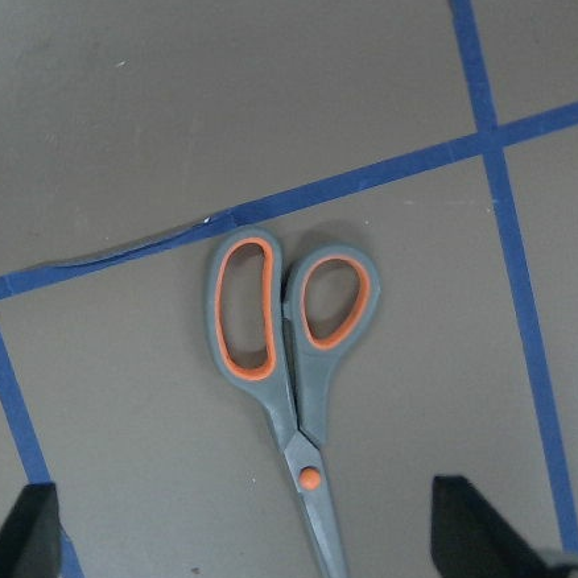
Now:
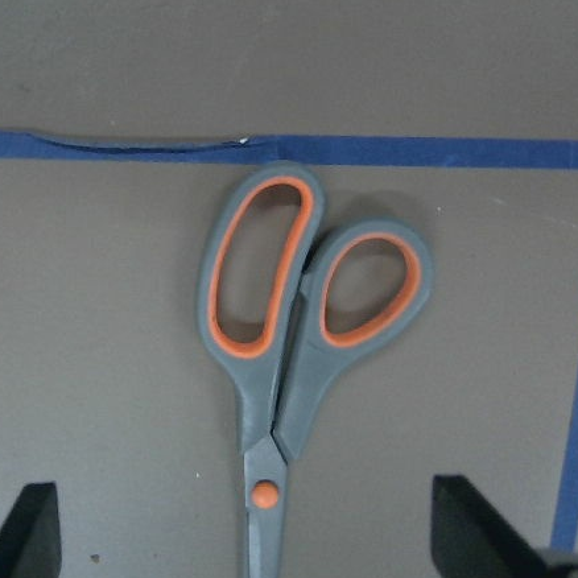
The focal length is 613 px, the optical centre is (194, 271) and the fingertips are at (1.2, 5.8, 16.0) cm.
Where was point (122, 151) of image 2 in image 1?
[119, 256]
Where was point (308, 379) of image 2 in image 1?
[312, 380]
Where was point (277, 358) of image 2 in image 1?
[284, 371]
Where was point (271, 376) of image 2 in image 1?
[284, 387]
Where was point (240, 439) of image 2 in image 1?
[277, 441]
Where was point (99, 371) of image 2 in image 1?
[154, 424]
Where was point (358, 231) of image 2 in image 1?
[312, 260]
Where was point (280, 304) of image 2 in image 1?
[273, 331]
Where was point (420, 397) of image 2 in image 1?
[401, 366]
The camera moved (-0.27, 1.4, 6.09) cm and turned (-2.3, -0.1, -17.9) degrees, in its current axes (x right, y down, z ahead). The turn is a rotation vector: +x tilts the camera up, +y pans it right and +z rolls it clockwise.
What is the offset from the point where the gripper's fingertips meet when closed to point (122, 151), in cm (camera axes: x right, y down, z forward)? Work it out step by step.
Same point in image 1: (119, 256)
Lens distortion: small
With the camera's turn undone = (119, 256) rotated by (2.3, 0.1, 17.9) degrees = (132, 210)
Disparity in y = 210 − 151 = 59 px
Pixels from centre = 210 − 271 = -61 px
Depth = (focal length × move down − pixels from centre × move ahead) ÷ disparity = (613 × 1.4 − (-61) × 6.09) ÷ 59 = (858.2 − (-371.49)) ÷ 59 = 1229.69 ÷ 59 = 20.8 cm
Right of the camera = (x − centre x) × depth ÷ focal length = (122 − 194) × 20.8 ÷ 613 = -2.4 cm
Down from the camera = (y − centre y) × depth ÷ focal length = (151 − 271) × 20.8 ÷ 613 = -4.1 cm
From the fingertips = (right, down, depth) − fingertips = (-2.4, -4.1, 20.8) − (1.2, 5.8, 16.0) = (-3.6, -9.9, 4.8) cm
Between the fingers? no
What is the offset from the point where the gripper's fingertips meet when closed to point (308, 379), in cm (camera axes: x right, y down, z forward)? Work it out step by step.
Same point in image 1: (312, 380)
Lens distortion: small
With the camera's turn undone = (312, 380) rotated by (2.3, 0.1, 17.9) degrees = (277, 386)
Disparity in x = 277 − 308 = -31 px
Pixels from centre = 277 − 194 = 83 px
Depth = (focal length × move right − pixels from centre × move ahead) ÷ disparity = (613 × (-0.27) − 83 × 6.09) ÷ (-31) = (-165.51 − 505.47) ÷ (-31) = -670.98 ÷ (-31) = 21.6 cm
Right of the camera = (x − centre x) × depth ÷ focal length = (308 − 194) × 21.6 ÷ 613 = 4.0 cm
Down from the camera = (y − centre y) × depth ÷ focal length = (379 − 271) × 21.6 ÷ 613 = 3.8 cm
From the fingertips = (right, down, depth) − fingertips = (4.0, 3.8, 21.6) − (1.2, 5.8, 16.0) = (2.8, -2.0, 5.6) cm
Between the fingers? no
